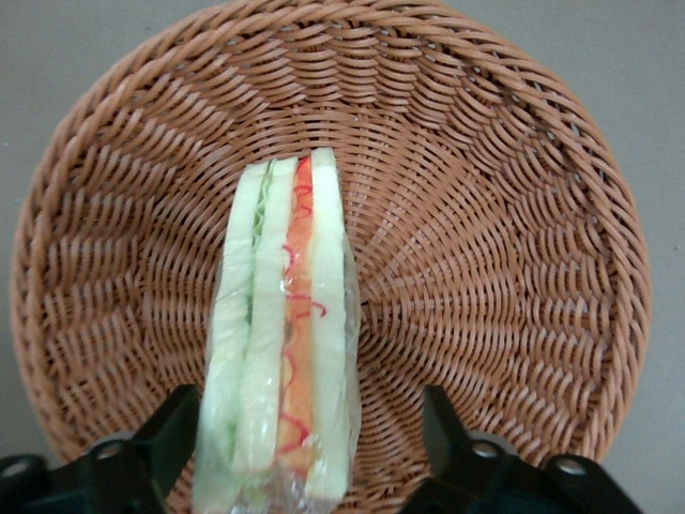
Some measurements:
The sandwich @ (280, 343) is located 3.7cm from the end effector's fingertips.
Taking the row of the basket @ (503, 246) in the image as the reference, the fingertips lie below it.
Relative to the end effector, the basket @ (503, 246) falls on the right.
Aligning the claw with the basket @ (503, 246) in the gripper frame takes 9.9cm right and 5.0cm up.
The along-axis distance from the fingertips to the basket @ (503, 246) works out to 7.1cm.
